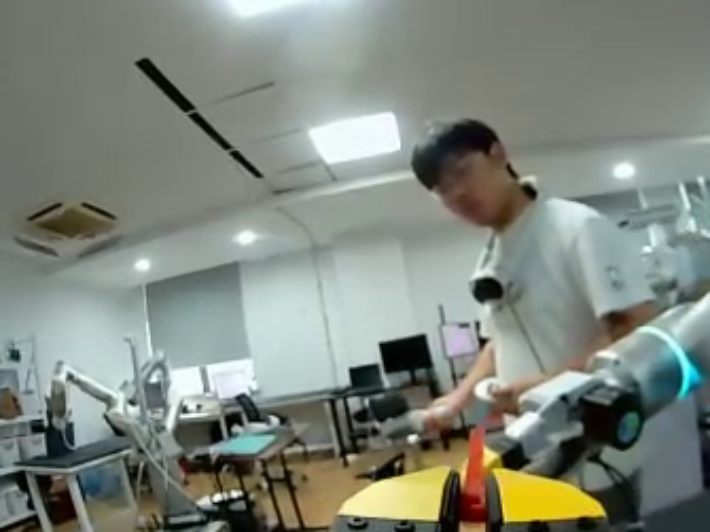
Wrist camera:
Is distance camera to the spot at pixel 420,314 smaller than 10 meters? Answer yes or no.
yes
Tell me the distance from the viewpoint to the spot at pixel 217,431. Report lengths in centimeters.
approx. 529 centimeters
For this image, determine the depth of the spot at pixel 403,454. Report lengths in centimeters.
approx. 210 centimeters
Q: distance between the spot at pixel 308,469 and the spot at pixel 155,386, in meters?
approx. 1.91 meters
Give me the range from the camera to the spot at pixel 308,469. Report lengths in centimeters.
approx. 429 centimeters
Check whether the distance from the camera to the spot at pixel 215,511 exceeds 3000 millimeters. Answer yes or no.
no
